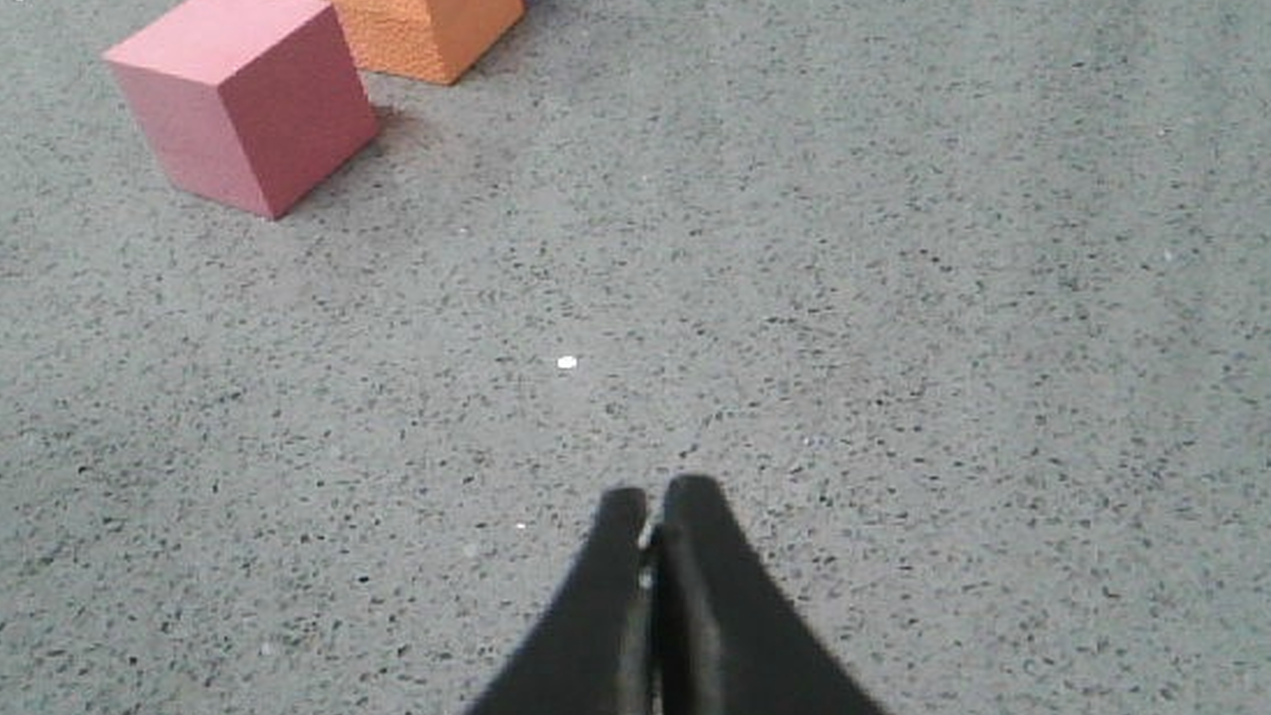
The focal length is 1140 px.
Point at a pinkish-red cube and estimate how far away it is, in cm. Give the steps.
Pixel: (239, 82)
Edges: (157, 156), (343, 38)
Apparent span = sqrt((343 - 157)**2 + (156 - 38)**2) = 220 px
Physical span ~ 8.3 cm
Depth = focal length * physical span / apparent span = 1140 * 8.3 / 220 = 43.0 cm
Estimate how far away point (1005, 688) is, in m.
0.259
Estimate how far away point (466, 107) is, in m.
0.465
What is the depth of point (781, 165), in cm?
41.2
